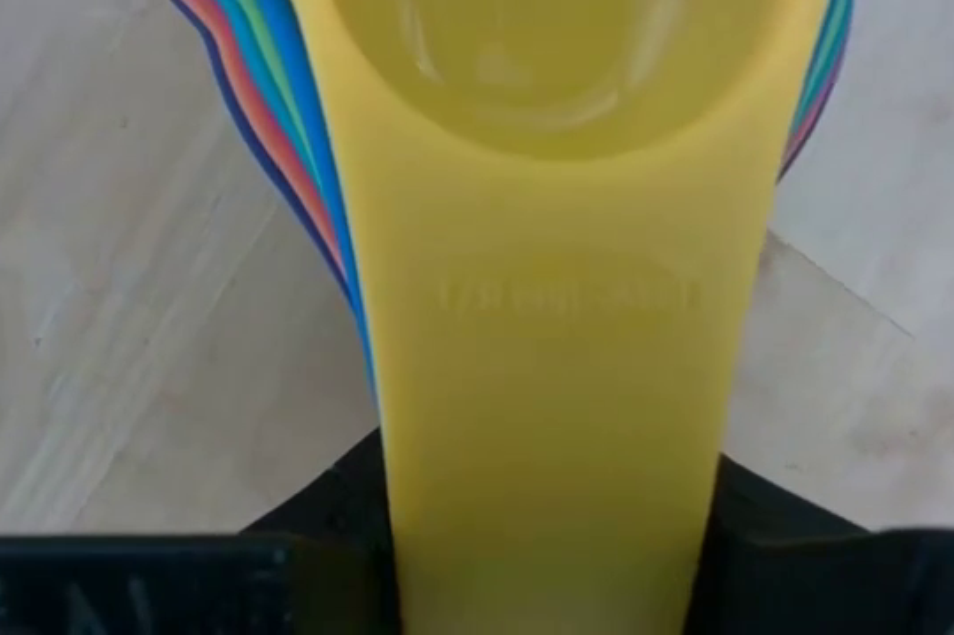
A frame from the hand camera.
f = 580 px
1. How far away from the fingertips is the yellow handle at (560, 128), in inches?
2.6 inches
